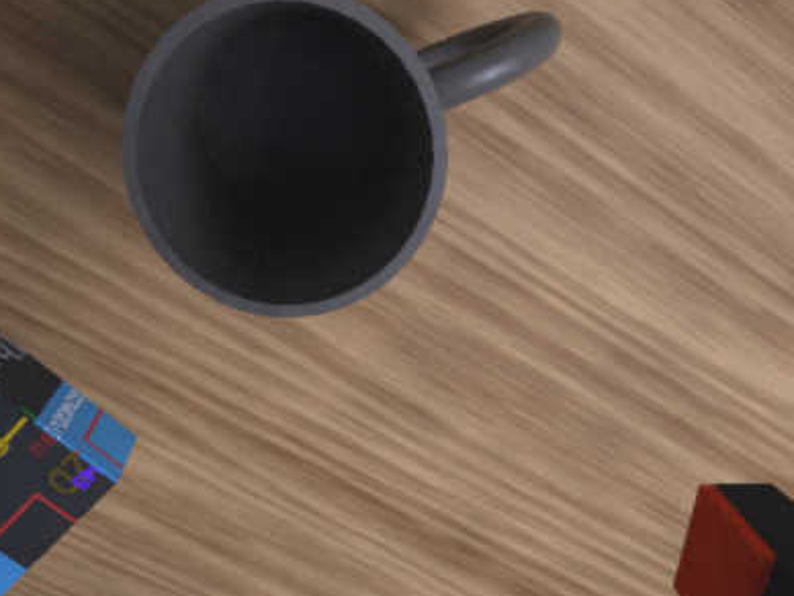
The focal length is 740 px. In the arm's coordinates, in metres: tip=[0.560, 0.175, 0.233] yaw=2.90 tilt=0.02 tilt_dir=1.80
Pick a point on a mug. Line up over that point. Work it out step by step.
Mug: pixel (303, 142)
Spot straight below the gripper: (314, 232)
Offset right in the image ≈ -0.004 m
Offset up in the image ≈ 0.031 m
Image right, in the arm's axes = (cos(yaw), sin(yaw)) = (cos(2.90), sin(2.90)) = (-0.971, 0.239)
Image up, in the arm's axes = (-sin(yaw), cos(yaw)) = (-0.239, -0.971)
Move = offset right · image right + offset up · image up = -0.004 · (-0.971, 0.239) + 0.031 · (-0.239, -0.971) = (-0.004, -0.031) m
New position = tip + move = (0.560, 0.175) + (-0.004, -0.031) = (0.556, 0.144) m
Distance to move = √((-0.004)² + (-0.031)²) = 0.031 m
Lined up to begin with (within 0.02 m)? 0.031 ≥ 0.02, so no
